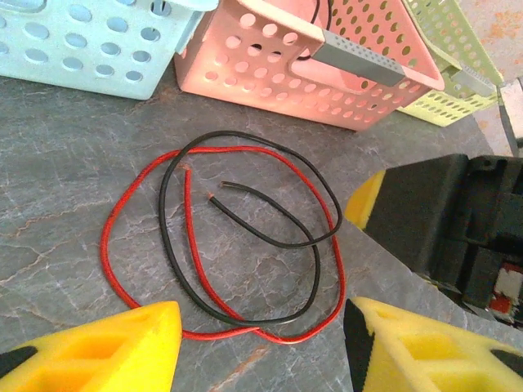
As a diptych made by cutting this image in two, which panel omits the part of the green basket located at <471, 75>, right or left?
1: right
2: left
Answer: 2
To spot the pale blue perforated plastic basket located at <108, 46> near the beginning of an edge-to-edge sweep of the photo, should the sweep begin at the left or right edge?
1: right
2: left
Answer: 2
